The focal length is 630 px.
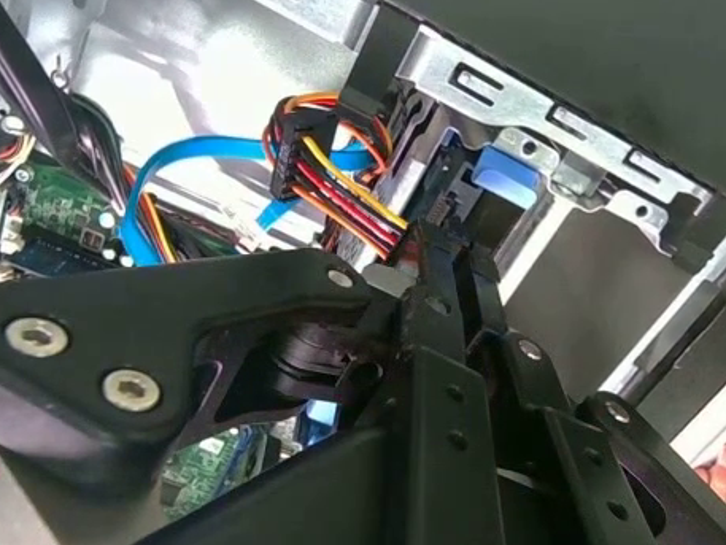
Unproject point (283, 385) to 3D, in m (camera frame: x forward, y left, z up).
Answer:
(0.113, 0.014, -0.020)

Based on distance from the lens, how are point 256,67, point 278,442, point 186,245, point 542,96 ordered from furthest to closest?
point 278,442 → point 256,67 → point 186,245 → point 542,96

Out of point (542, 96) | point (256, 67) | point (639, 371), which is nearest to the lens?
point (542, 96)

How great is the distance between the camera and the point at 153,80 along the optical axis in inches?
12.26

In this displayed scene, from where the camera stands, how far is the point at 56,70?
0.817ft

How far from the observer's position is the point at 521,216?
0.564 ft

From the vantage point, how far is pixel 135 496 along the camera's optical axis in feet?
0.24

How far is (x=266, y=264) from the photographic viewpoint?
10.7 centimetres

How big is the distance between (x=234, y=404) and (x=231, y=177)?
0.785 feet

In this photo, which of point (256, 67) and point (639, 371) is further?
point (256, 67)

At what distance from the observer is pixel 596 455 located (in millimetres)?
95

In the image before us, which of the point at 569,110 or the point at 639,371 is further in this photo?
the point at 639,371

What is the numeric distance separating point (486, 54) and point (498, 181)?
0.03 m

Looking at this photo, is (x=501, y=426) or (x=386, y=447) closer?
(x=386, y=447)

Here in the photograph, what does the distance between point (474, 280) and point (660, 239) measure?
59 millimetres

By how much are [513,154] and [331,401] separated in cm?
8.0

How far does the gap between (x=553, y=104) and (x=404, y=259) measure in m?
0.05

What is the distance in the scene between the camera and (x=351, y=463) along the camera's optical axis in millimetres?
82

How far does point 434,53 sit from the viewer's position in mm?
138

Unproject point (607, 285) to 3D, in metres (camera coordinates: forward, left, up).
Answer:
(0.232, -0.092, -0.005)

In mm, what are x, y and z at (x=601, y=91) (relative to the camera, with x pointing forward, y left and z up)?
(135, -52, 39)

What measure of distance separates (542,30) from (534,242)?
61 mm

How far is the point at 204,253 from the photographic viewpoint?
0.933 feet
